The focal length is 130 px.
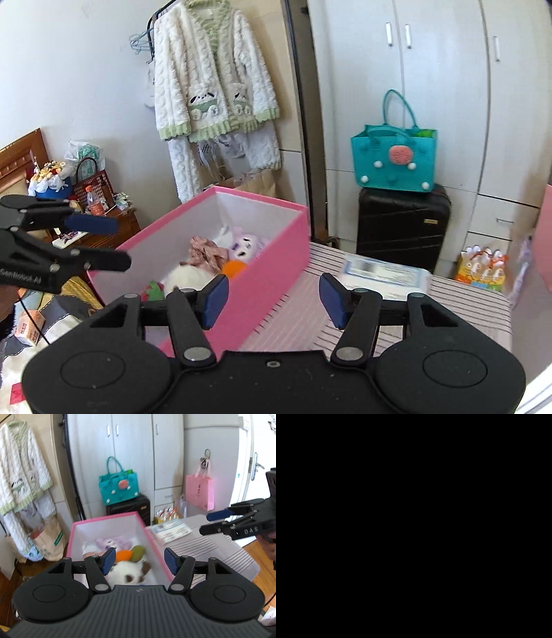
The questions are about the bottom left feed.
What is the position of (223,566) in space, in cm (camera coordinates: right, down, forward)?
(5.7, 3.1, 6.9)

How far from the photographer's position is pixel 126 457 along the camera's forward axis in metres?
0.953

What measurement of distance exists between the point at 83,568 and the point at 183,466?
1.348m

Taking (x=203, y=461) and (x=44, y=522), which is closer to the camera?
(x=203, y=461)

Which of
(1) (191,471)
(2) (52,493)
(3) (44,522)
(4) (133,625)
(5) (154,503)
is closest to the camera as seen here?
(4) (133,625)

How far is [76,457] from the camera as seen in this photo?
0.813m

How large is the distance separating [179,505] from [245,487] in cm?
72.0

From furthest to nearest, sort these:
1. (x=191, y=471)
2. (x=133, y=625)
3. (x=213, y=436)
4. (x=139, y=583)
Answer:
(x=191, y=471) → (x=213, y=436) → (x=139, y=583) → (x=133, y=625)

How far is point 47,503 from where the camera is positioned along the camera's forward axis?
91.8 cm

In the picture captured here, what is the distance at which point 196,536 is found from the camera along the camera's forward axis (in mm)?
444

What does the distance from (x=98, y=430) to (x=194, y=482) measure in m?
0.871

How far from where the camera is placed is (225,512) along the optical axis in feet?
0.660

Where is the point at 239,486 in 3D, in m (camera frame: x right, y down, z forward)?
(0.694, -0.233, 0.664)

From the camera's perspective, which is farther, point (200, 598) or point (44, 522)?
point (44, 522)

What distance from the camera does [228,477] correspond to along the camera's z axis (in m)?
0.689

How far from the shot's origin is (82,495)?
986mm

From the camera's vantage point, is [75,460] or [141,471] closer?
[75,460]

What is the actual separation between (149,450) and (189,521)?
0.763m

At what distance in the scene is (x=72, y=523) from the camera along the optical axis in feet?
3.874

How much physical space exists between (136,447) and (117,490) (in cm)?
41.0

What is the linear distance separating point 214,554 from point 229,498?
0.592 m

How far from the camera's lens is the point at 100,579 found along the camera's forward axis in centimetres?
6.5

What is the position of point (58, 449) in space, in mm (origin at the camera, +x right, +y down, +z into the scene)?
(-702, -626, 841)
